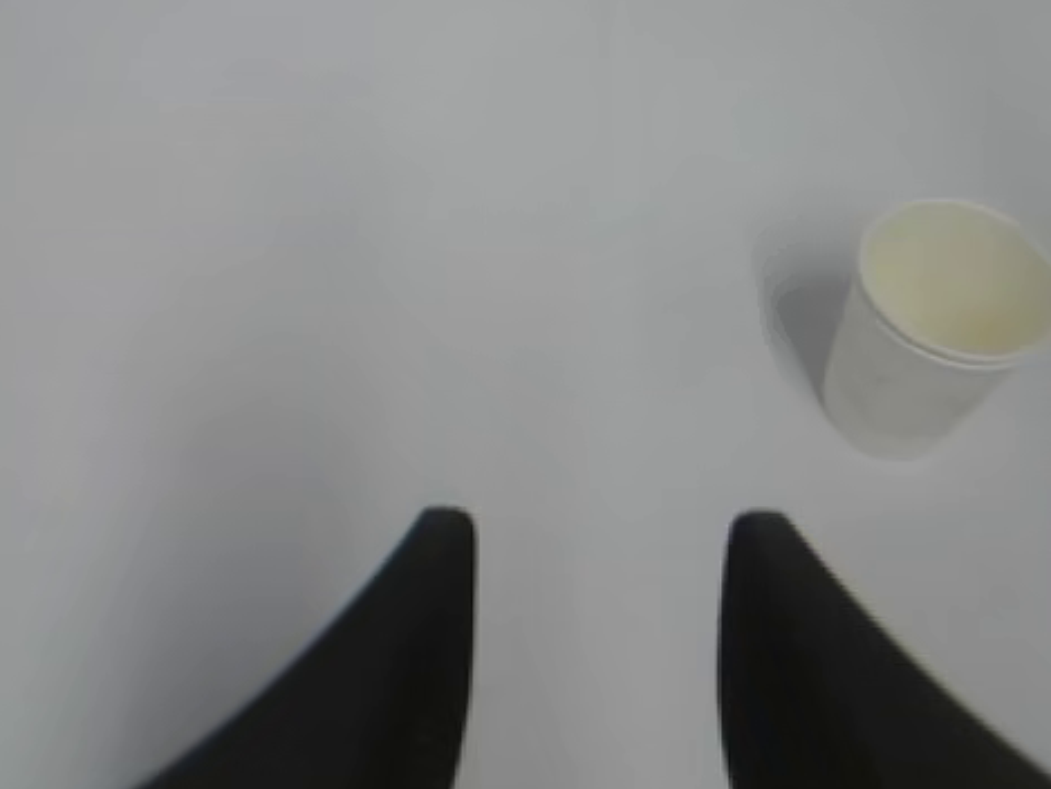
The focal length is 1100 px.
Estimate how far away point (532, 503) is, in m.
0.402
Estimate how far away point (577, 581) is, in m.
0.385
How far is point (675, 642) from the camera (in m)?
0.376
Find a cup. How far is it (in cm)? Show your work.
Position in the image: (955, 296)
Edge pixels: (827, 410), (1018, 224)
Apparent span = √((1018 − 827)² + (410 − 224)²) = 267 px
Actual span ≈ 10.0 cm
Depth = focal length × actual span / apparent span = 1100 × 10.0 / 267 = 41.2 cm
